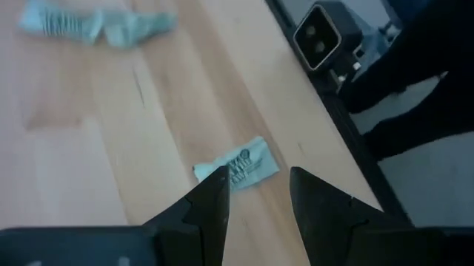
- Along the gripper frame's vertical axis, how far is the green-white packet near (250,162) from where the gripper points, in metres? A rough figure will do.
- Down by 0.03 m.
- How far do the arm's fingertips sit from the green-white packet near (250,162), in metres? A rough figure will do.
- Roughly 0.08 m.
